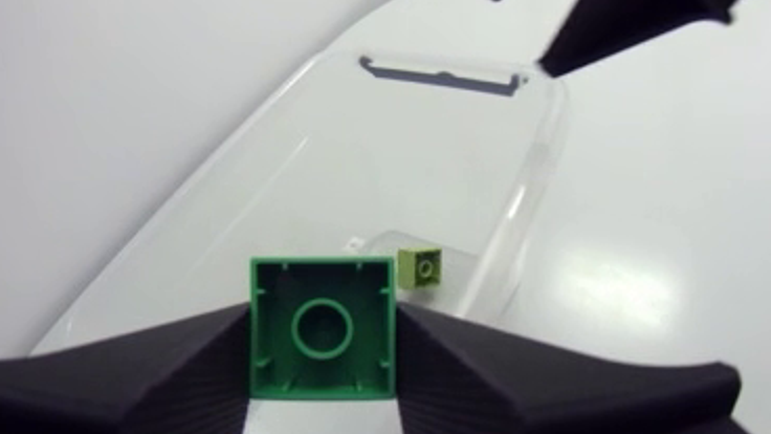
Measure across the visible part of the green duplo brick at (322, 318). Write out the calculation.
Actual size ≈ 3.2 cm
Edge pixels: (322, 258), (322, 399)
Apparent size = 399 − 258 = 141 px
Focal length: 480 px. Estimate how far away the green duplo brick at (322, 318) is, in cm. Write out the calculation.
Distance = focal length × actual size ÷ apparent size = 480 × 3.2 ÷ 141 = 10.9 cm
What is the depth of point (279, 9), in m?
0.67
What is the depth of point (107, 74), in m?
0.49
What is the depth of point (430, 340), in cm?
7.5
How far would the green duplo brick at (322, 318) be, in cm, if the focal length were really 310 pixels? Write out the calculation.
Distance = focal length × actual size ÷ apparent size = 310 × 3.2 ÷ 141 = 7.0 cm
